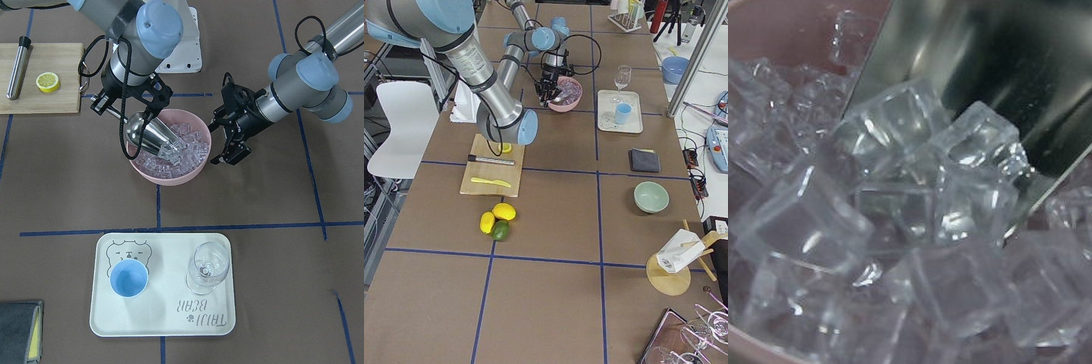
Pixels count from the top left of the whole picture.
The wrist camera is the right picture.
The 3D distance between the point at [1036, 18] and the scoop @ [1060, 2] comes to 1.0 centimeters.
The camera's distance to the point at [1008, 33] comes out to 20.1 centimeters.
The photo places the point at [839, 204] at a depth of 18.3 centimeters.
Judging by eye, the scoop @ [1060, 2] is 19.6 centimeters from the camera.
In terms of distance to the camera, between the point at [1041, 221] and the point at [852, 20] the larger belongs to the point at [852, 20].
